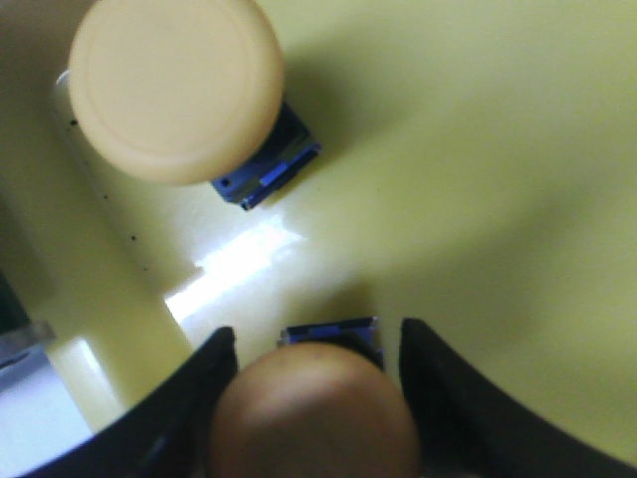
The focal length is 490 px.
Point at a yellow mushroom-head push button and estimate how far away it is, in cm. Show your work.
Pixel: (175, 84)
Edge pixels: (72, 104), (284, 104)
Apparent size = 284 − 72 = 212 px
Physical size ≈ 4.1 cm
Distance = focal length × physical size ÷ apparent size = 490 × 4.1 ÷ 212 = 9.5 cm
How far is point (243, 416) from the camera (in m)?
0.089
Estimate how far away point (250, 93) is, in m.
0.092
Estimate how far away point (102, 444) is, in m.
0.070
